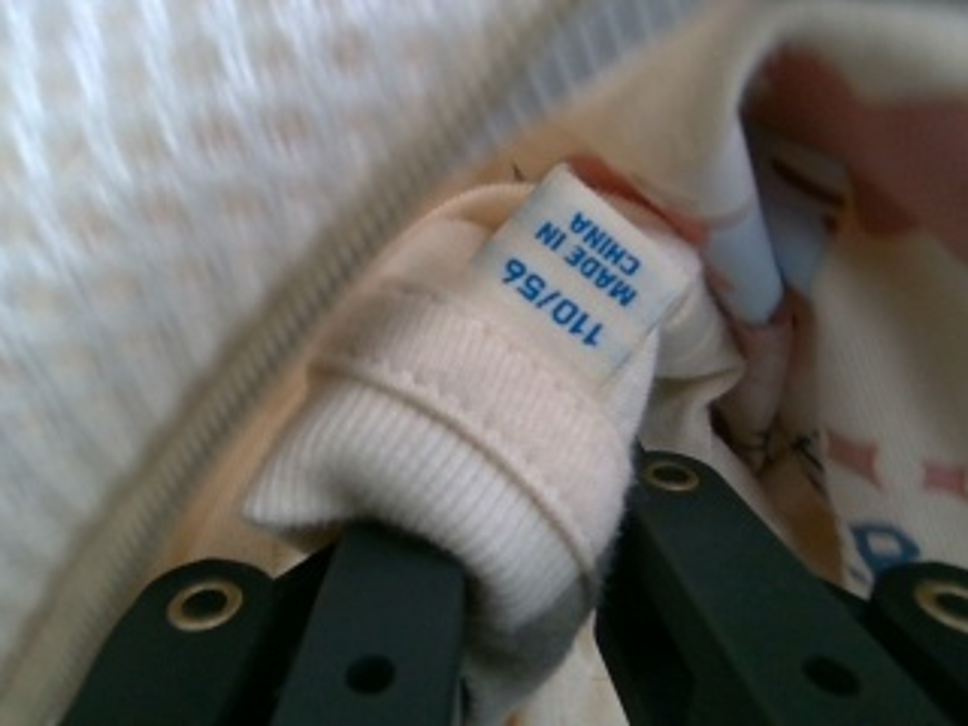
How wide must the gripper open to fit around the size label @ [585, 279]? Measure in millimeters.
The size label @ [585, 279]: about 21 mm.
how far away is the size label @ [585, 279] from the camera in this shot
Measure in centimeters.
Depth: 7.5 cm.
